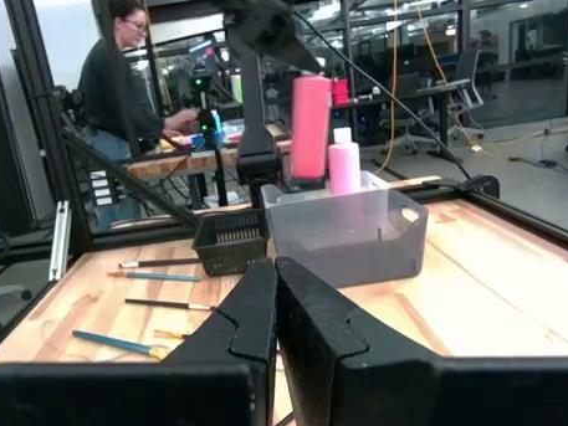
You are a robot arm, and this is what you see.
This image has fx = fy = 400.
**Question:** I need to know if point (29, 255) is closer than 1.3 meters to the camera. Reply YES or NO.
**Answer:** YES

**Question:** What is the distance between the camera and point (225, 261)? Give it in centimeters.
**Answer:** 57.8 centimeters

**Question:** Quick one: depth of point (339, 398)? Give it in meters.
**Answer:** 0.064 meters

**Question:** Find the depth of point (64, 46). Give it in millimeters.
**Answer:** 3577 millimeters

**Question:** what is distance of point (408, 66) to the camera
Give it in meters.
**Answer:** 4.724 meters

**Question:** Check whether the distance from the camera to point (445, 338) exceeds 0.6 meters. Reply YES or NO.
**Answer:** NO

